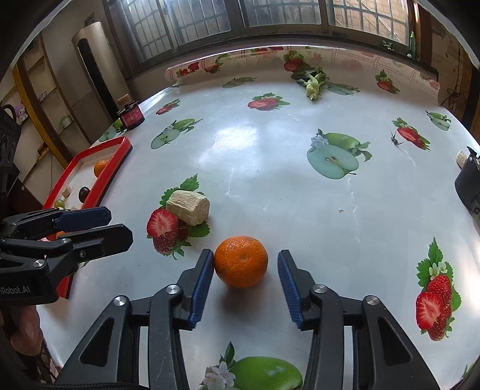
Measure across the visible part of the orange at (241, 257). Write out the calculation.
Real span ≈ 3.5 cm
Edge pixels: (241, 235), (241, 288)
Span in pixels = 288 − 235 = 53 px
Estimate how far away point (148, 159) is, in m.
0.256
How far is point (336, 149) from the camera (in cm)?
19.2
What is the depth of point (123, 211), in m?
0.199
